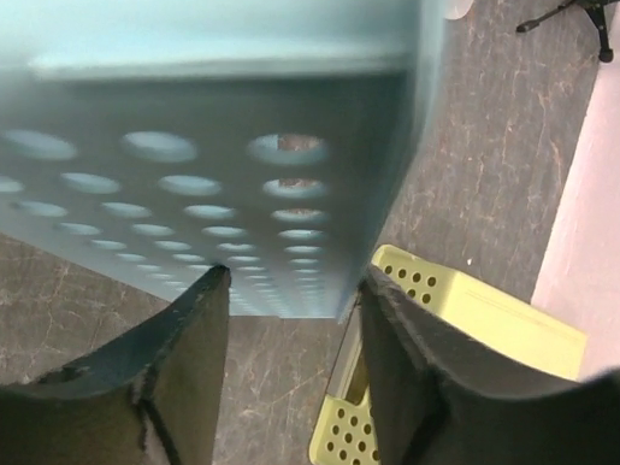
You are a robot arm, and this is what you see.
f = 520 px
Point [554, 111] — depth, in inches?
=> Somewhere near 25.2 inches.
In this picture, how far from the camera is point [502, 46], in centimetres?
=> About 56.0 centimetres.
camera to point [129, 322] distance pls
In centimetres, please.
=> I'd estimate 34.5 centimetres.
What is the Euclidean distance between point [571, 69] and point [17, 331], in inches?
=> About 26.3 inches.
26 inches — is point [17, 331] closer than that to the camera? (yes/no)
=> Yes
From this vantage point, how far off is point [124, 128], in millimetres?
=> Somewhere near 66 millimetres.
